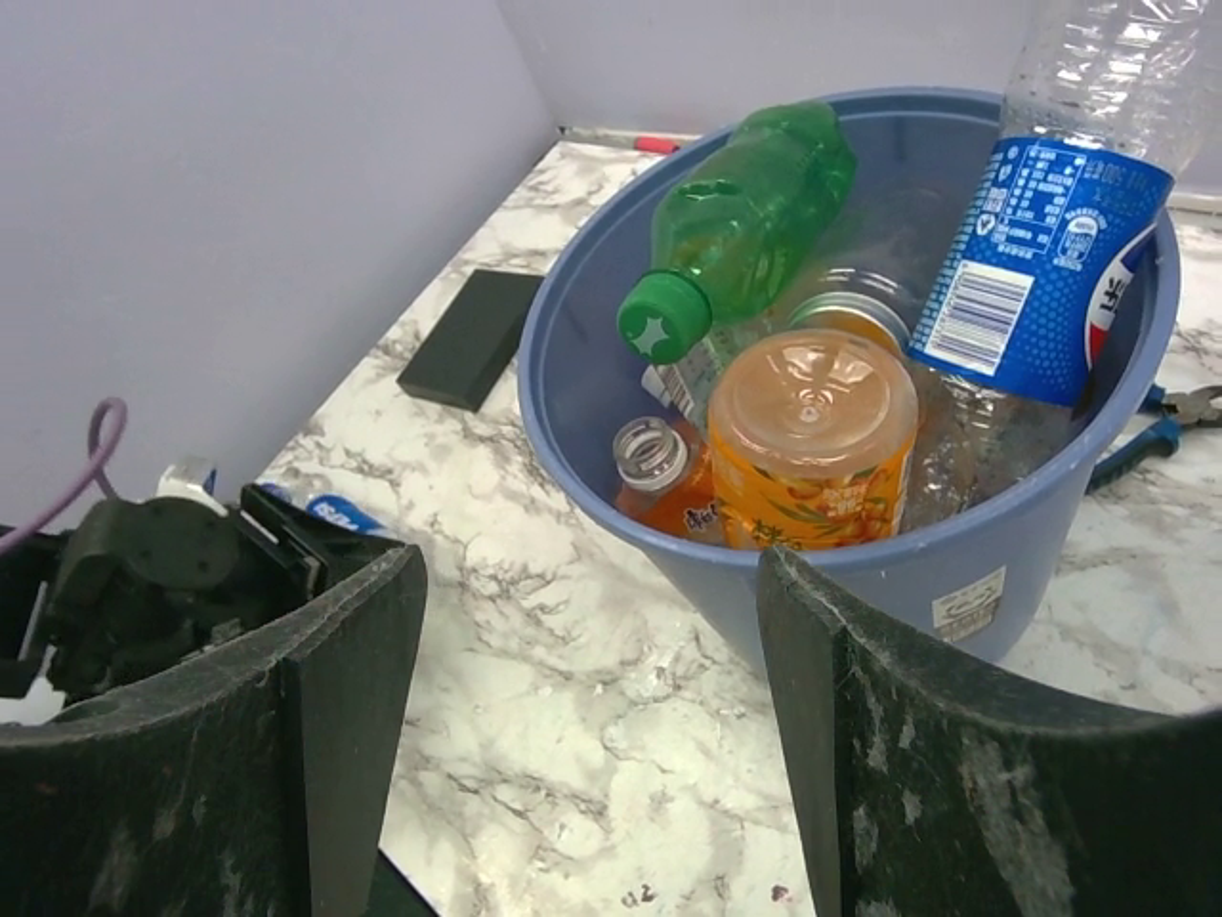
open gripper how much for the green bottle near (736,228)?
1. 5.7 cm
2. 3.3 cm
1
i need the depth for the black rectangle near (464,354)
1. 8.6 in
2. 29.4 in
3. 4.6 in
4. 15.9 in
2
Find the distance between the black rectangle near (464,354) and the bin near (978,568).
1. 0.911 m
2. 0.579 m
2
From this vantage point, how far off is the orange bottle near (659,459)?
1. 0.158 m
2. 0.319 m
2
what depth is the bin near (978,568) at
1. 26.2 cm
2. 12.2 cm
1
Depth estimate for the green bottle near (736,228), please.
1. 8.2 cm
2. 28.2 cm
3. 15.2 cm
2
